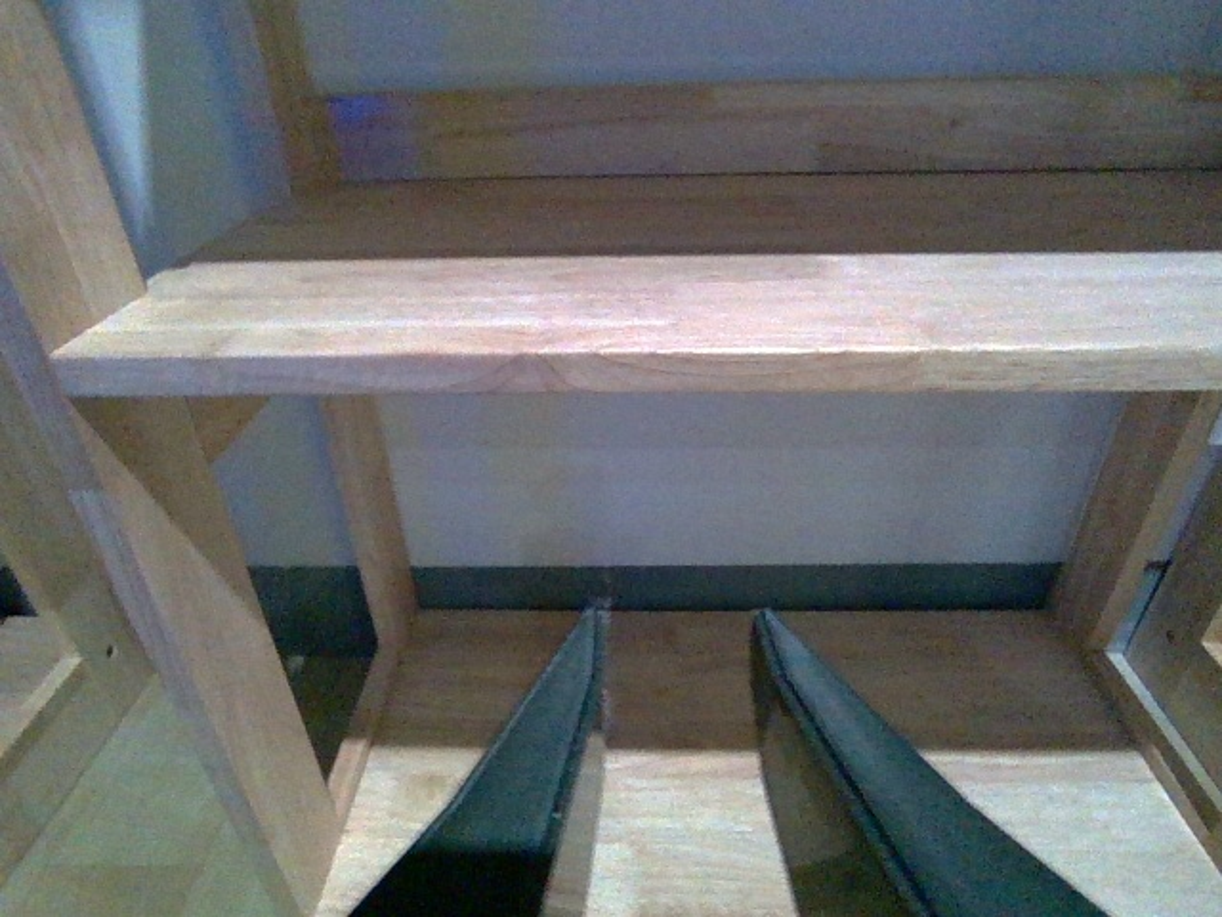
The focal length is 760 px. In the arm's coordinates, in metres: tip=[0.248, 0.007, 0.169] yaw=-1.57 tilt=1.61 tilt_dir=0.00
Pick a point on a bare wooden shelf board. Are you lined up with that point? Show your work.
Bare wooden shelf board: at (1066, 281)
Going straight down, the gripper lands at: (671, 830)
Offset right in the image: about 0.187 m
Offset up in the image: about 0.247 m
Image right, in the arm's axes = (cos(yaw), sin(yaw)) = (cos(-1.57), sin(-1.57)) = (0.001, -1.000)
Image up, in the arm's axes = (-sin(yaw), cos(yaw)) = (1.000, 0.001)
Move = offset right * image right + offset up * image up = 0.187 * (0.001, -1.000) + 0.247 * (1.000, 0.001) = (0.247, -0.187) m
New position = tip + move = (0.248, 0.007) + (0.247, -0.187) = (0.495, -0.180) m
Length of the move = sqrt(0.247^2 + (-0.187)^2) = 0.310 m
Lined up (within 0.02 m)? 0.310 >= 0.02, so no
